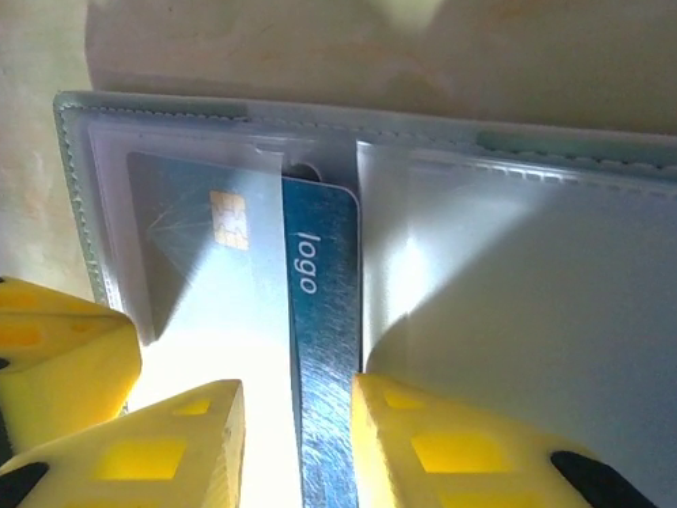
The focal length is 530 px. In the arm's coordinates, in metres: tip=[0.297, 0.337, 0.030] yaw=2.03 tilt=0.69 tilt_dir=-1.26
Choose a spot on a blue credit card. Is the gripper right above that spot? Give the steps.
Blue credit card: at (321, 213)
Spot straight below the gripper: (322, 380)
Gap right in the image ~ 0.001 m
Gap up in the image ~ 0.034 m
Image right, in the arm's axes = (cos(yaw), sin(yaw)) = (cos(2.03), sin(2.03)) = (-0.443, 0.896)
Image up, in the arm's axes = (-sin(yaw), cos(yaw)) = (-0.896, -0.443)
Move = gap right * image right + gap up * image up = 0.001 * (-0.443, 0.896) + 0.034 * (-0.896, -0.443) = (-0.031, -0.014) m
Goal = tip + move = (0.297, 0.337) + (-0.031, -0.014) = (0.266, 0.323) m
Length of the move = sqrt((-0.031)**2 + (-0.014)**2) = 0.034 m
Lined up (within 0.02 m)? 0.034 >= 0.02, so no
